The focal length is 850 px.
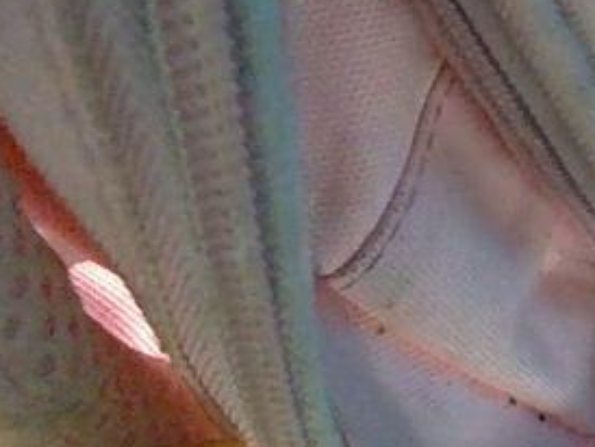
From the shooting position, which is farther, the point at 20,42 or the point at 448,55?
the point at 448,55

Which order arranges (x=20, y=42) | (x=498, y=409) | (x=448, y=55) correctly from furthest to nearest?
1. (x=498, y=409)
2. (x=448, y=55)
3. (x=20, y=42)

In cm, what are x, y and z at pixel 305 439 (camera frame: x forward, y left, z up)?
(8.5, -0.1, -2.1)

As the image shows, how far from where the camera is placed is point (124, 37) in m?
0.064

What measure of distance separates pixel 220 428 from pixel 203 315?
0.018 metres

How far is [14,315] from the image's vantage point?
0.075 metres

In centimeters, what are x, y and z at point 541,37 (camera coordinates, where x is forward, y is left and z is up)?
(8.3, -2.5, 1.9)

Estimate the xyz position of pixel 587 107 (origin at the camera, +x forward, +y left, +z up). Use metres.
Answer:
(0.089, -0.032, 0.013)

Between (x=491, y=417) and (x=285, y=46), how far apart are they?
0.061 meters

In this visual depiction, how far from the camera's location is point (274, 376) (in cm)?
8.0

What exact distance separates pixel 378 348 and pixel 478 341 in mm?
14

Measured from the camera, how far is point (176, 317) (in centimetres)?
7.8

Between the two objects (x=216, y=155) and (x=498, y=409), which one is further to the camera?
(x=498, y=409)

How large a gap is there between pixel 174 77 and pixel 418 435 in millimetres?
56

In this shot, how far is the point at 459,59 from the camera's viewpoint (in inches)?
3.45

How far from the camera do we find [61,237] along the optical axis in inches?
3.10

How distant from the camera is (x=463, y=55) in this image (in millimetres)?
87

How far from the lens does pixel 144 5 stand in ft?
0.204

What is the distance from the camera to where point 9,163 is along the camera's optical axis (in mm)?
74

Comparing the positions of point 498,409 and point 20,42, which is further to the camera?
point 498,409

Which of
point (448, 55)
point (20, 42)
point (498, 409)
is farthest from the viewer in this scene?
point (498, 409)

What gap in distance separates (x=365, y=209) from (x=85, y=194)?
2.9cm
